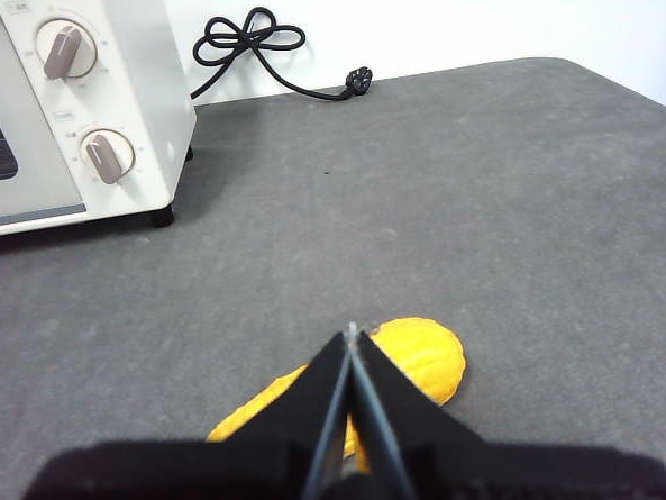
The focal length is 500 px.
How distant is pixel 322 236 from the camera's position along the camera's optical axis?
1.328 feet

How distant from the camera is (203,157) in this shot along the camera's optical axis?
22.14 inches

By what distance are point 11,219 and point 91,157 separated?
95 millimetres

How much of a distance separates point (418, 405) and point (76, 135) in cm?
35.6

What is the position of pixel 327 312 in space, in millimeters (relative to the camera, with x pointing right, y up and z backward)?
(-4, -41, -328)

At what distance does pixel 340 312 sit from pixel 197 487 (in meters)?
0.276

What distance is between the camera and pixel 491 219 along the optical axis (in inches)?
15.76

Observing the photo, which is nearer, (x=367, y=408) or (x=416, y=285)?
(x=367, y=408)

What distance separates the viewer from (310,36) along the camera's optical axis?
0.712 m

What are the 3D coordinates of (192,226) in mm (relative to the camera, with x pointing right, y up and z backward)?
(-120, 20, -438)

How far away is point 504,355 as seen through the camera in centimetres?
28.2

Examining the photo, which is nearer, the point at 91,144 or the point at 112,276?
the point at 91,144

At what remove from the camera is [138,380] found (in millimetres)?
297

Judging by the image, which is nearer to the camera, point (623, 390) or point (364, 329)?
point (623, 390)

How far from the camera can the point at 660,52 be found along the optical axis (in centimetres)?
78.8

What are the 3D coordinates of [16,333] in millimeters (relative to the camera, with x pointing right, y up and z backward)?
(-208, -55, -342)

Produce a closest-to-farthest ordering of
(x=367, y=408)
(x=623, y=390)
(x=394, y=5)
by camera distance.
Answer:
(x=367, y=408), (x=623, y=390), (x=394, y=5)

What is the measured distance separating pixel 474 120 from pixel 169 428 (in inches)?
18.26

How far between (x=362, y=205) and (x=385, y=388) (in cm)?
35.1

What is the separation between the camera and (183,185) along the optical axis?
507 millimetres

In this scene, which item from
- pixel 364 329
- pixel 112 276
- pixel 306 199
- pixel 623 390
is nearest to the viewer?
pixel 623 390

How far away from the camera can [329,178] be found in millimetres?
493

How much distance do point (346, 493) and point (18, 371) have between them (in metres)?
0.287
